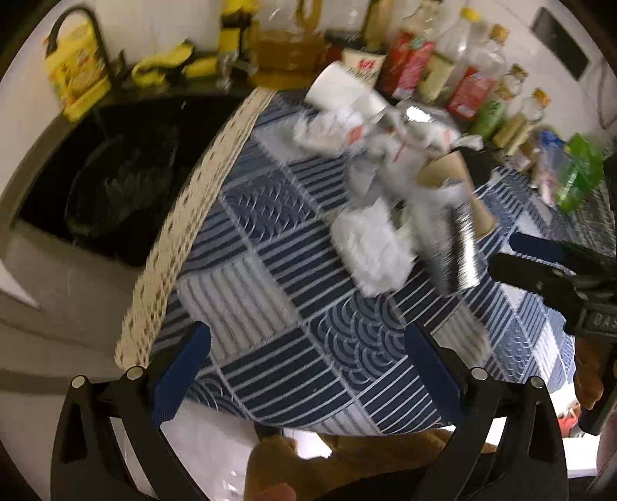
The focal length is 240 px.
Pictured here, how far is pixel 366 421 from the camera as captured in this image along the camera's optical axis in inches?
6.18

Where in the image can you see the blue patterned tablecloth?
(270,301)

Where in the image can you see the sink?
(42, 208)

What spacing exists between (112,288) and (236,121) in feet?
0.811

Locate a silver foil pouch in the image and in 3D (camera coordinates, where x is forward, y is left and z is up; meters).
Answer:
(459, 254), at (0.166, -0.121, 0.002)

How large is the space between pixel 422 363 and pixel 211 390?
0.150 meters

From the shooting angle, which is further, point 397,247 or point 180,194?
point 180,194

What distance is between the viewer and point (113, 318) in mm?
158

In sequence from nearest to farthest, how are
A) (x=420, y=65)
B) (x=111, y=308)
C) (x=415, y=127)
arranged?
(x=111, y=308) < (x=415, y=127) < (x=420, y=65)

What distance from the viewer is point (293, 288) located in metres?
0.194

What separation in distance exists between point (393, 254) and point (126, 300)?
0.770 ft

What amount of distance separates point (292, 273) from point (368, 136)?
0.168m

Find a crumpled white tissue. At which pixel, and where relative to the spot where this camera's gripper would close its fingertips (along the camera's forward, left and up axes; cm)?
[370, 247], offset (4.3, -4.6, 4.2)

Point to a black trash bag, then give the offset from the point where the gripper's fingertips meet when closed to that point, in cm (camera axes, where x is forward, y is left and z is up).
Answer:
[116,181], offset (23.6, 41.5, 19.7)

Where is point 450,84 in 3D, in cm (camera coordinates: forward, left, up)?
(27.7, -24.5, 29.8)

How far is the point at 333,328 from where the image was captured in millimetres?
185

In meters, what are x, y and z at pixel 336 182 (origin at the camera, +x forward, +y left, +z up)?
(0.245, -0.029, 0.079)

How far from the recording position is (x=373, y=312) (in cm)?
19.5

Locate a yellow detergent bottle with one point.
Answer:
(77,77)

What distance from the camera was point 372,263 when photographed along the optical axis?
0.573ft

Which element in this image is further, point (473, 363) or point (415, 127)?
point (415, 127)

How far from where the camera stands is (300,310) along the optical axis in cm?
18.7

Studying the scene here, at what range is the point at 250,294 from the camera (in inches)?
7.34
